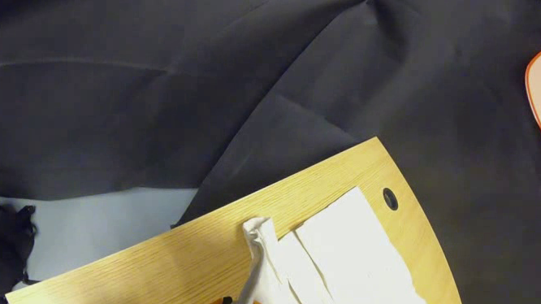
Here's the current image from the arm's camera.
Operator: Ranking the surface at 261,131 and the surface at 383,234 by distance from the camera, which comes out farther?
Robot: the surface at 261,131
Operator: What depth would a depth sensor at the camera report for the surface at 186,277 in centimeters?
Robot: 21.3 centimetres
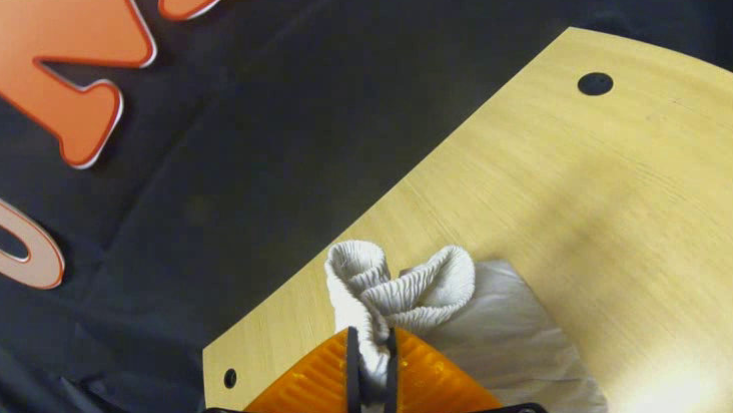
Operator: Ranking the surface at 190,60 and the surface at 249,149 by distance from the camera, which comes out farther?
Robot: the surface at 249,149
Operator: What depth would a depth sensor at the camera report for the surface at 194,207 in centimeters?
Robot: 42.8 centimetres
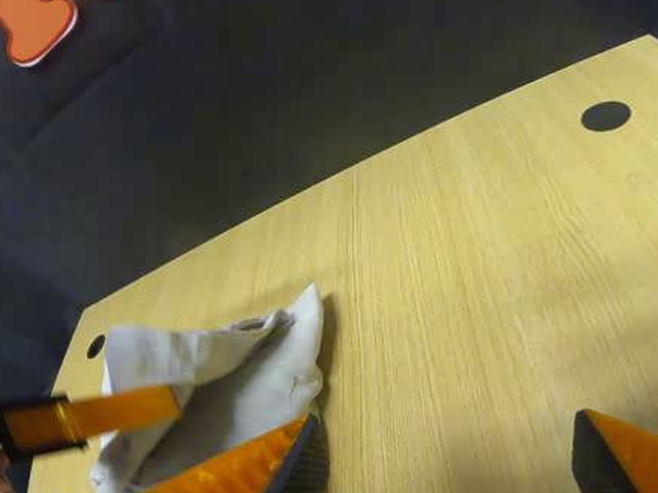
Operator: Ranking the surface at 59,174 and the surface at 81,54 by distance from the camera, which comes out farther?
Robot: the surface at 59,174
Operator: What depth would a depth sensor at the camera report for the surface at 327,69 in centimeters?
Robot: 51.1 centimetres
